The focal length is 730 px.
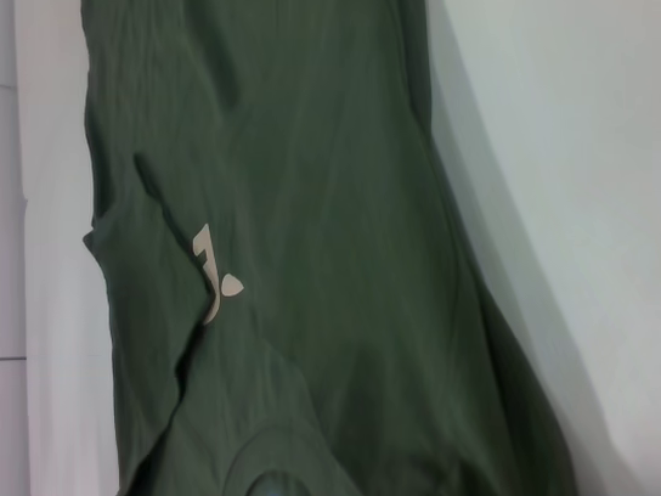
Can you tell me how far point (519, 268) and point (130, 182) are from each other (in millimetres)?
369

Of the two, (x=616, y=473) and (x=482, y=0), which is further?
(x=482, y=0)

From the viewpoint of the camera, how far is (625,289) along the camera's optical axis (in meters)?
0.199

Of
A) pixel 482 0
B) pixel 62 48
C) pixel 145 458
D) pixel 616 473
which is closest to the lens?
pixel 616 473

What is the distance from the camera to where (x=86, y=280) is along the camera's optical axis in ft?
2.240

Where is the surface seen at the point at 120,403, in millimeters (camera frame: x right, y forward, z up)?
(-145, 518, -107)

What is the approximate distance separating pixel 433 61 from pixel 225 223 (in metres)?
0.169

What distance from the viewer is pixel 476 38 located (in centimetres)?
24.7

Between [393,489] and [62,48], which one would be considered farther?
[62,48]

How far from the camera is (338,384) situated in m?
0.290

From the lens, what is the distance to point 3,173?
1.038 metres

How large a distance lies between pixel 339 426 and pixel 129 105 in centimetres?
35.8

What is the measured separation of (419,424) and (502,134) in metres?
0.100

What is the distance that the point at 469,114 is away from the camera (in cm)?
24.9

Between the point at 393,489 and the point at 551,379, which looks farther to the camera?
the point at 393,489

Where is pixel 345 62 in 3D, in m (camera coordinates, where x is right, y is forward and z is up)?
(0.006, 0.297, 0.075)

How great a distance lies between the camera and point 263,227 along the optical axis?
349 mm

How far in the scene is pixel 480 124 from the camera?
0.804ft

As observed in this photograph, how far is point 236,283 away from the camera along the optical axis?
0.386 m

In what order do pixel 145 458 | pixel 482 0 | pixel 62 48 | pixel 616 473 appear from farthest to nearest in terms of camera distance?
pixel 62 48 → pixel 145 458 → pixel 482 0 → pixel 616 473

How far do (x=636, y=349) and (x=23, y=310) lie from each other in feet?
3.023

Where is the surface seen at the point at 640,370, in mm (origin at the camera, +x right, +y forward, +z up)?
(82, 195, -32)

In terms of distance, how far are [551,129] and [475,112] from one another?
0.033 metres
